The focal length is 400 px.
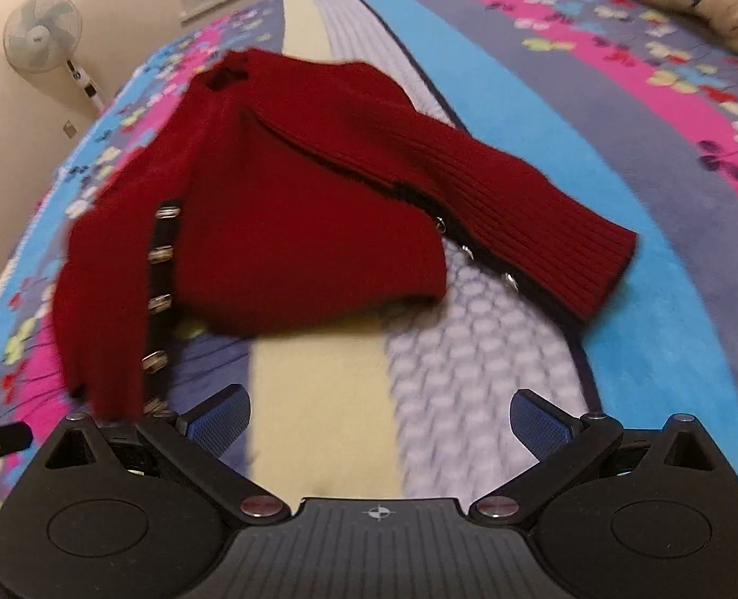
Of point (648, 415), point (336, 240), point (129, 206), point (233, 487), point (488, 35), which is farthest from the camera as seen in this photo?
point (488, 35)

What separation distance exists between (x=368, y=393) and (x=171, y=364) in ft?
0.514

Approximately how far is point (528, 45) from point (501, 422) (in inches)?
21.63

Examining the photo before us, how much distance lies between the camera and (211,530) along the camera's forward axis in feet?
0.165

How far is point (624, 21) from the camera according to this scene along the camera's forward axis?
20.15 inches

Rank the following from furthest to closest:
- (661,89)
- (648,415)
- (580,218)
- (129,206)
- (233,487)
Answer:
1. (661,89)
2. (129,206)
3. (580,218)
4. (648,415)
5. (233,487)

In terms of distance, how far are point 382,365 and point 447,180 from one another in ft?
0.441

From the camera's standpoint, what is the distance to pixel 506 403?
213 mm

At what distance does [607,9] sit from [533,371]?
82.3 cm

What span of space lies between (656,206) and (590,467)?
290mm

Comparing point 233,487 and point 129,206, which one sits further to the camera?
point 129,206

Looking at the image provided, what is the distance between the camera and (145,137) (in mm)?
615

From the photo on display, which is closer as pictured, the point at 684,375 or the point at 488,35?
the point at 684,375

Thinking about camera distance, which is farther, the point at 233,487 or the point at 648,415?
the point at 648,415

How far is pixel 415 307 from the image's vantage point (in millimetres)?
260

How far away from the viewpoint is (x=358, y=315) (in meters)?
0.267

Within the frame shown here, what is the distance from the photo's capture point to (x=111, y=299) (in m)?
0.271

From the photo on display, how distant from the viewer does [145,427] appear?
0.256ft

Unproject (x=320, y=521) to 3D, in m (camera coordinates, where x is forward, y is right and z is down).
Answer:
(0.054, -0.008, 0.034)

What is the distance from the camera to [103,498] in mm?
51

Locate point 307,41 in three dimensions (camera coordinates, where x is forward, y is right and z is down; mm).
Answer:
(675, -125, -512)

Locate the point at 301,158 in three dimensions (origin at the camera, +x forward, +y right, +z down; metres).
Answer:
(0.374, -0.066, -0.138)

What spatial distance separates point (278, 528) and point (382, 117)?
1.086ft
